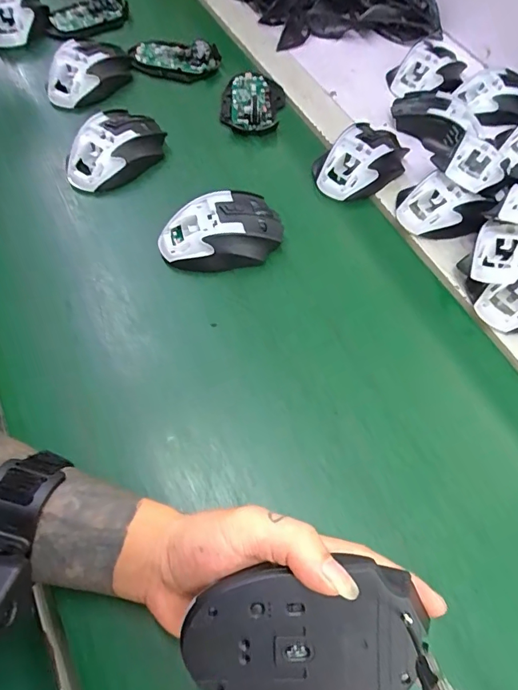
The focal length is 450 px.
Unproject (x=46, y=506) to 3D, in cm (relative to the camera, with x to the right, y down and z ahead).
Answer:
(-11.9, 9.1, 25.1)

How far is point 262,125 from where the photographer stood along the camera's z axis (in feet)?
1.705

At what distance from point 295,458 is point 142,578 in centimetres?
14.9

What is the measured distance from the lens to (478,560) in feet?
1.054

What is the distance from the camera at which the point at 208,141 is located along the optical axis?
20.81 inches

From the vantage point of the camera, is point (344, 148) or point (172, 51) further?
point (172, 51)

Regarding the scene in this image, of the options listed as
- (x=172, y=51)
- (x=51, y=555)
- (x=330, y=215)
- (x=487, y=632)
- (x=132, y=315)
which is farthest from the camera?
(x=172, y=51)

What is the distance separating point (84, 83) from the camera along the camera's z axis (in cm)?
50.6

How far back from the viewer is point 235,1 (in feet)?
2.257

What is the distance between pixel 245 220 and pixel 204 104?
22.6cm

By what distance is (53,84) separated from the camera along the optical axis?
51.8 cm

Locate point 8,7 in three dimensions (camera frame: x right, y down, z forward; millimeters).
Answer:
(-305, -411, 546)

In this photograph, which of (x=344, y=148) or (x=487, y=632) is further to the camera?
(x=344, y=148)

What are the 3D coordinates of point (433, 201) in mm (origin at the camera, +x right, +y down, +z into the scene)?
(176, -144, 452)

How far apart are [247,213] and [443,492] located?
0.953ft

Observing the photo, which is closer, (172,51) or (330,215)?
(330,215)

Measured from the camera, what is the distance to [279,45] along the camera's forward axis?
60.8 centimetres

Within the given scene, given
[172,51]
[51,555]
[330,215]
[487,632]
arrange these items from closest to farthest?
[51,555] → [487,632] → [330,215] → [172,51]

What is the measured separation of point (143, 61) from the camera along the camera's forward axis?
22.16 inches

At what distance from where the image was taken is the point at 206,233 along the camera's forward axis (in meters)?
0.407

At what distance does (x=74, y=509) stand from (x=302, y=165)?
0.402 meters

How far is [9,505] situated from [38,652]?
0.339 ft

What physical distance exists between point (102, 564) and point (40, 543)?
0.036 m
